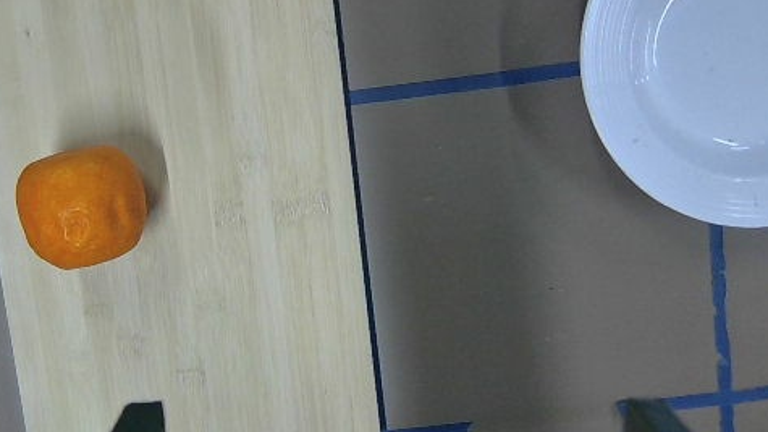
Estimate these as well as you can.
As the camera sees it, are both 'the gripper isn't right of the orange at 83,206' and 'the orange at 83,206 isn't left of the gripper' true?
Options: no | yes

no

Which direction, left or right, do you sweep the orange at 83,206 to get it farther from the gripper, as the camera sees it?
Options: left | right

left

